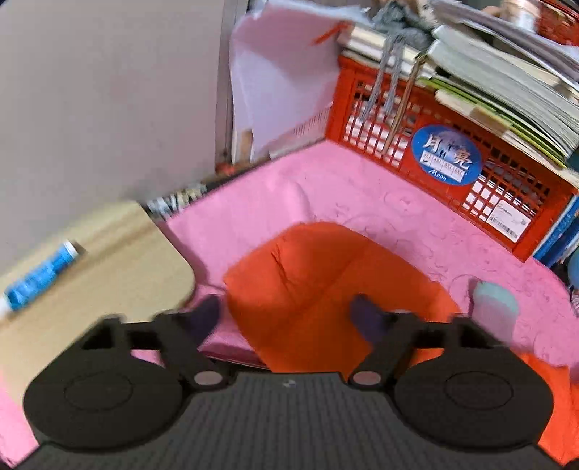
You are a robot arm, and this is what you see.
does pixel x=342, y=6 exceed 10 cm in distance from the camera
yes
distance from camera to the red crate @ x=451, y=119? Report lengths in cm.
27.2
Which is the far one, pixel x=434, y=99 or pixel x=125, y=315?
pixel x=434, y=99
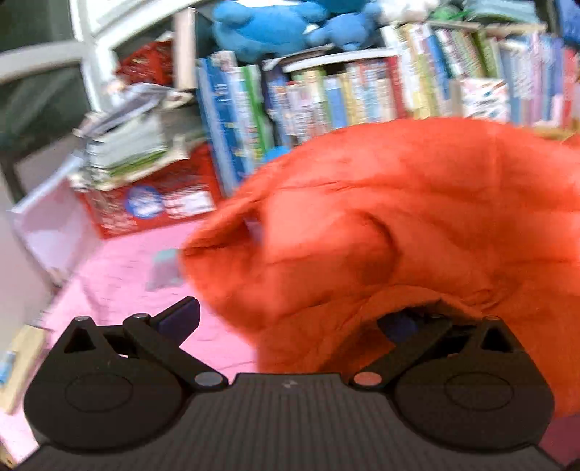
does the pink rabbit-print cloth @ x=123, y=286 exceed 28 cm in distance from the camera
yes
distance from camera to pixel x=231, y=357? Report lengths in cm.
22.5
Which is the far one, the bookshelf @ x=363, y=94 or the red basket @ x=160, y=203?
red basket
